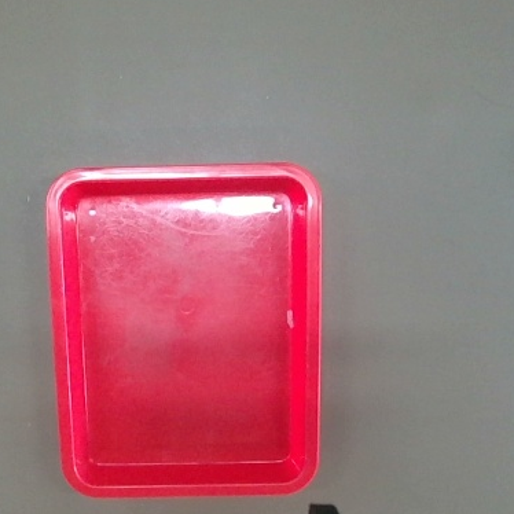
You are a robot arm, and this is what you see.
What is the distance between the camera and the empty tray (centimetres)? No need to be exact. Number only.
Answer: 56
I'm wondering whether the empty tray is less wide than 34 centimeters.
Answer: yes
